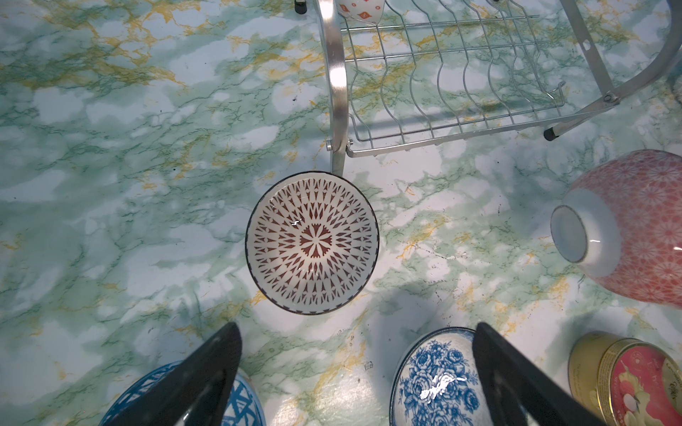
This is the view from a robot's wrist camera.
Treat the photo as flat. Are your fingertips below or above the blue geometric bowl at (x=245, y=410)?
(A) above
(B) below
A

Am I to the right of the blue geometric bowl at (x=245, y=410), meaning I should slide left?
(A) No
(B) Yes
B

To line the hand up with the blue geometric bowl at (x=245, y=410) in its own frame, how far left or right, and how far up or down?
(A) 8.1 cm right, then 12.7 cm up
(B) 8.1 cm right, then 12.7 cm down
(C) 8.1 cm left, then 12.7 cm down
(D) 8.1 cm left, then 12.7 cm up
C

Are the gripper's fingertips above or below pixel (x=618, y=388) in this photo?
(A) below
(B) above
B

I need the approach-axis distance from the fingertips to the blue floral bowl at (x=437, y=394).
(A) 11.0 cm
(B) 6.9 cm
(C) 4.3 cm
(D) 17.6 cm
B

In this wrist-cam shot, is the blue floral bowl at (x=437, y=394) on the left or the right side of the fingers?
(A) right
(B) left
A

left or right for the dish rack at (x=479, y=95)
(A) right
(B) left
A

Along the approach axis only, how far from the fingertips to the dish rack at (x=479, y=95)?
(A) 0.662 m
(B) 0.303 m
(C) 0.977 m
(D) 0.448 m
B

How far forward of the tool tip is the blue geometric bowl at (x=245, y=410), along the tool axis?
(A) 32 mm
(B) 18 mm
A

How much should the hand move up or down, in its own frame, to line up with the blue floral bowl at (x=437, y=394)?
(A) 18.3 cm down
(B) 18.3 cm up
A

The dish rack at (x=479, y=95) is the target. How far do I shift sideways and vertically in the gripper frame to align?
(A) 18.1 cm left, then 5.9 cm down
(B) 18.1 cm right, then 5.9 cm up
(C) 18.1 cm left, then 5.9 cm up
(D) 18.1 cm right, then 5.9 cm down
B

